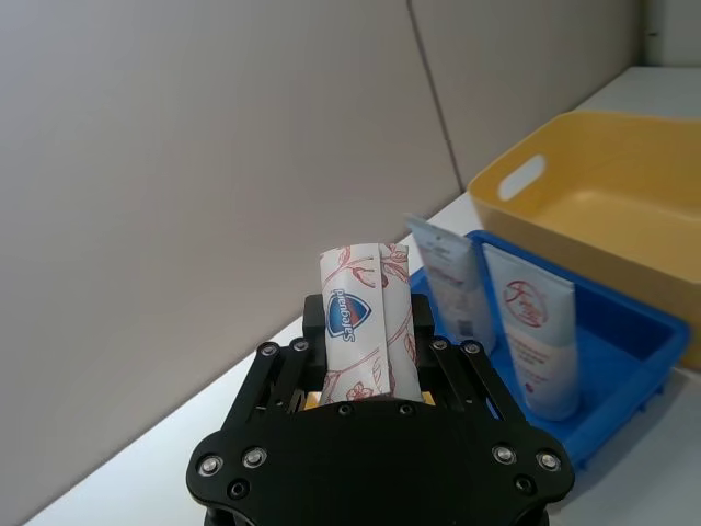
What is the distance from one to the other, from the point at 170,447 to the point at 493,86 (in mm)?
627

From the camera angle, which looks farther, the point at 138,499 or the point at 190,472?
the point at 138,499

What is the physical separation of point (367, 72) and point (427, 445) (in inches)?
17.94

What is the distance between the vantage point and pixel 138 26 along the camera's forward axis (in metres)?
0.349

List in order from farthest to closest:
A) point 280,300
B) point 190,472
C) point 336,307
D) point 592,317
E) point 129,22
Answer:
point 280,300 > point 592,317 > point 129,22 > point 336,307 > point 190,472

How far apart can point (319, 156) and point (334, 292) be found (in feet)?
1.178

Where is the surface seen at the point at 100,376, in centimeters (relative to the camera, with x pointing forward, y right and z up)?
(44.4, -26.0, -11.7)

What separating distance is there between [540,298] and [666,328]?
0.134 m

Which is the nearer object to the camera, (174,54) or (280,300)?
(174,54)

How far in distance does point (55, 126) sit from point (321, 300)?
1.017 ft

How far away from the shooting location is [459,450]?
4.17 inches

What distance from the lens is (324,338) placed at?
6.20 inches

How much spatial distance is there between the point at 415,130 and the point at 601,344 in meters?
0.330

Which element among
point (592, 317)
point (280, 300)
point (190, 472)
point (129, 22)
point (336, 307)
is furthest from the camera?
point (280, 300)

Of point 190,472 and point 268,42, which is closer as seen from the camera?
point 190,472

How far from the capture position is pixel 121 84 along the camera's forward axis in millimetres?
356

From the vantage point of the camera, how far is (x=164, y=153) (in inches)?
15.57

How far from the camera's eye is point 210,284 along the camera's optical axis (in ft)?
1.567

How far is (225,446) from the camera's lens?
0.107 m

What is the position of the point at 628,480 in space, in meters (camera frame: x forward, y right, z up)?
(0.323, 0.211, -0.164)

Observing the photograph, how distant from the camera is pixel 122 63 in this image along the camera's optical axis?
35.1 cm

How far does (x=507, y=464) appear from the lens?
102mm

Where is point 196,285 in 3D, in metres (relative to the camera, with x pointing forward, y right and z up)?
(0.468, -0.166, -0.024)
